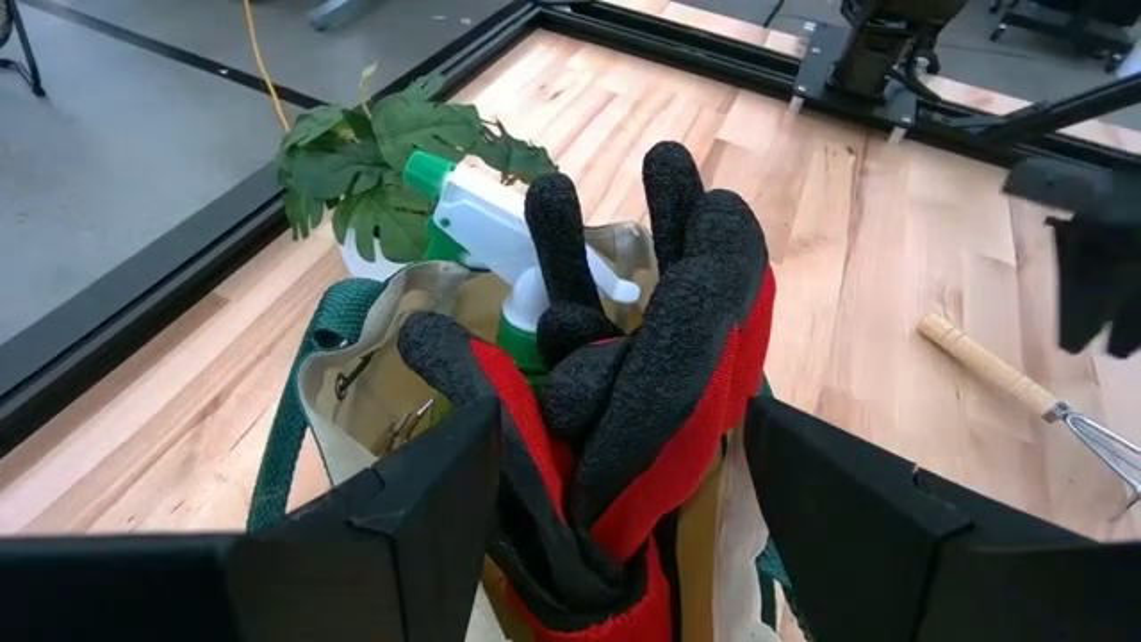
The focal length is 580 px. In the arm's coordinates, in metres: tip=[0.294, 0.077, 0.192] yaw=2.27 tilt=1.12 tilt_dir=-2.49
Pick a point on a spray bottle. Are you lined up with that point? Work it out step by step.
Spray bottle: pixel (508, 225)
Going straight down, the gripper lands at: (585, 569)
Offset right in the picture ≈ -0.030 m
Offset up in the picture ≈ 0.104 m
Picture right, in the arm's axes = (cos(yaw), sin(yaw)) = (cos(2.27), sin(2.27)) = (-0.644, 0.765)
Picture up, in the arm's axes = (-sin(yaw), cos(yaw)) = (-0.765, -0.644)
Move = offset right · picture right + offset up · picture up = -0.030 · (-0.644, 0.765) + 0.104 · (-0.765, -0.644) = (-0.060, -0.090) m
Goal = tip + move = (0.294, 0.077) + (-0.060, -0.090) = (0.234, -0.013) m
Distance to move = √((-0.060)² + (-0.090)²) = 0.108 m
Lined up (within 0.02 m)? 0.108 ≥ 0.02, so no
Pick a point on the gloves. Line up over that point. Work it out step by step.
Gloves: pixel (623, 386)
Going straight down, the gripper lands at: (585, 569)
Offset right in the picture ≈ 0.006 m
Offset up in the picture ≈ 0.035 m
Picture right, in the arm's axes = (cos(yaw), sin(yaw)) = (cos(2.27), sin(2.27)) = (-0.644, 0.765)
Picture up, in the arm's axes = (-sin(yaw), cos(yaw)) = (-0.765, -0.644)
Move = offset right · picture right + offset up · picture up = 0.006 · (-0.644, 0.765) + 0.035 · (-0.765, -0.644) = (-0.031, -0.018) m
Goal = tip + move = (0.294, 0.077) + (-0.031, -0.018) = (0.263, 0.059) m
Distance to move = √((-0.031)² + (-0.018)²) = 0.036 m
Lined up to begin with (within 0.02 m)? 0.036 ≥ 0.02, so no
